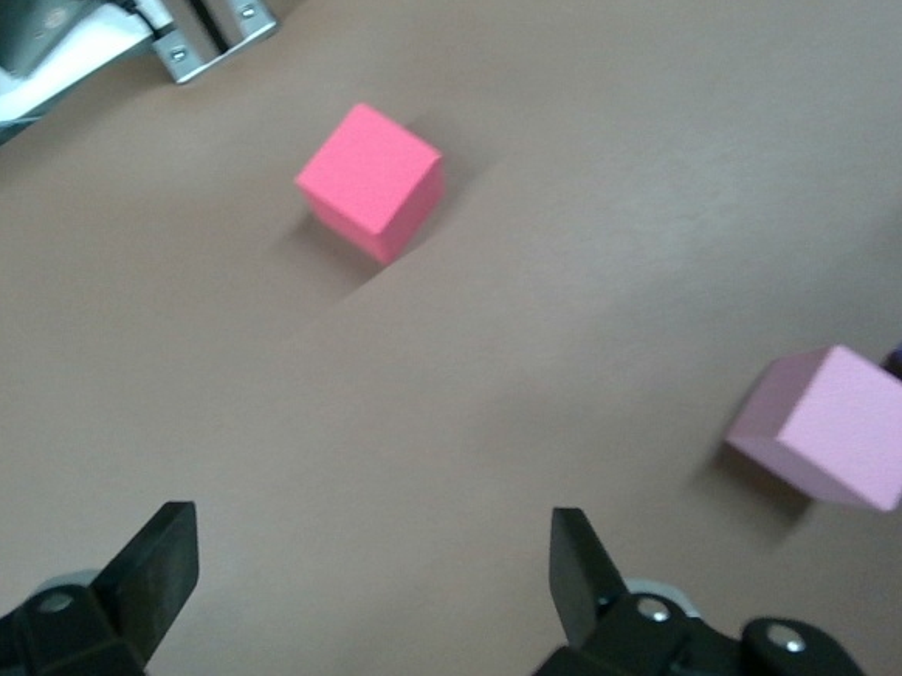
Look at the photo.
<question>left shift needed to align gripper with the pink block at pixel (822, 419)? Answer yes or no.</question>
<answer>no</answer>
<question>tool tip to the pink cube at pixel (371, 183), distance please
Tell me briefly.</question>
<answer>Looks like 22.2 centimeters.</answer>
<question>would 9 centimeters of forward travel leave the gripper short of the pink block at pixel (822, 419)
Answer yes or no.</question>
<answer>yes</answer>
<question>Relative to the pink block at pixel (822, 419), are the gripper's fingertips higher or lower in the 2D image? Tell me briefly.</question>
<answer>The gripper's fingertips are lower in the 2D image.</answer>
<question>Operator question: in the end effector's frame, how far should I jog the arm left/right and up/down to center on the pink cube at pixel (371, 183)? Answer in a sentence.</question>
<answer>You'd move 1.3 centimeters to the left and 11.8 centimeters up.</answer>
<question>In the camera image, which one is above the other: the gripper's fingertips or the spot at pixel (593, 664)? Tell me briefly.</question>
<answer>The gripper's fingertips appear above the spot at pixel (593, 664) in the camera image.</answer>
